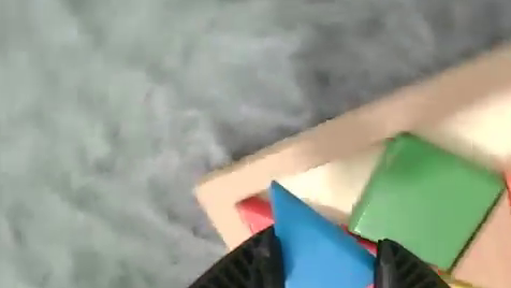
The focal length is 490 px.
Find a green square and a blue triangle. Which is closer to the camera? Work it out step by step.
Green square: at (426, 199), depth: about 15.0 cm
Blue triangle: at (329, 269), depth: about 12.2 cm
Comparison: 12.2 < 15.0
Closer to the camera: blue triangle
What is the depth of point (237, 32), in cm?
14.2
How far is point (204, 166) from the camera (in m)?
0.16
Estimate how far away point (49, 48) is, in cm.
14.8
